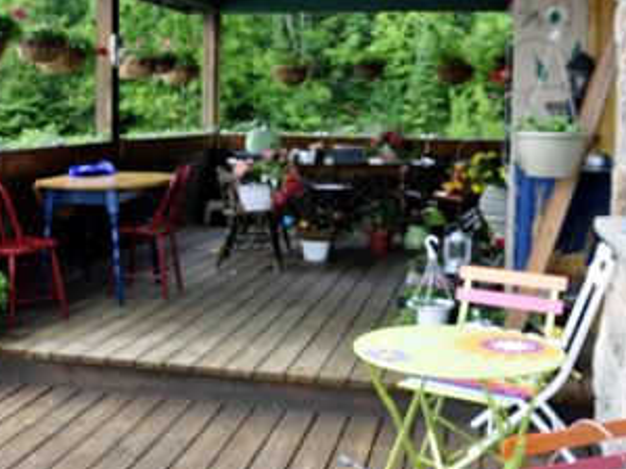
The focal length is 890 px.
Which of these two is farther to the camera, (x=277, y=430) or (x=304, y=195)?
(x=304, y=195)

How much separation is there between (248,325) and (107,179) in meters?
1.42

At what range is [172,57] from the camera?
7828 mm

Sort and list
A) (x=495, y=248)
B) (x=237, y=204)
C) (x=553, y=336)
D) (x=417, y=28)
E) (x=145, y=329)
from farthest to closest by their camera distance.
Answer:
(x=417, y=28), (x=237, y=204), (x=495, y=248), (x=145, y=329), (x=553, y=336)

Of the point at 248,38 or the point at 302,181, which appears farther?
the point at 248,38

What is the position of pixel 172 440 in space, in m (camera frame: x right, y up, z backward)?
(-0.57, -0.84, -3.63)

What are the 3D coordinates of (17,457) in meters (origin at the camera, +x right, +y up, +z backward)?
(-1.15, -0.87, -3.38)

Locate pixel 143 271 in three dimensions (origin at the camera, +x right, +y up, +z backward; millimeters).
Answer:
(-1228, -267, -6390)

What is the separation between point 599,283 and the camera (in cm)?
316

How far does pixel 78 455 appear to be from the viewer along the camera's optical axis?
3431 millimetres

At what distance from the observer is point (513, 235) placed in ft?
16.0

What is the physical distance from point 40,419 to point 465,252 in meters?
2.52

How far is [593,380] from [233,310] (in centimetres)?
216

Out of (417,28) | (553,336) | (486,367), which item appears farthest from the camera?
(417,28)

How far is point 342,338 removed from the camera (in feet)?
15.4

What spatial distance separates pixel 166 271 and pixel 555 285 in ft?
11.1

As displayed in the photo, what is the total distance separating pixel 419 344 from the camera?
108 inches

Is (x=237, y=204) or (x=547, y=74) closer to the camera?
(x=547, y=74)

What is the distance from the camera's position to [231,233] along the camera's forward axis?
692 centimetres

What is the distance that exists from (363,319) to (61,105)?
1558 centimetres

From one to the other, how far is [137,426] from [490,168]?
10.9 ft

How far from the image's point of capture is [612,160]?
417 centimetres

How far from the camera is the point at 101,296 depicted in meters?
5.58
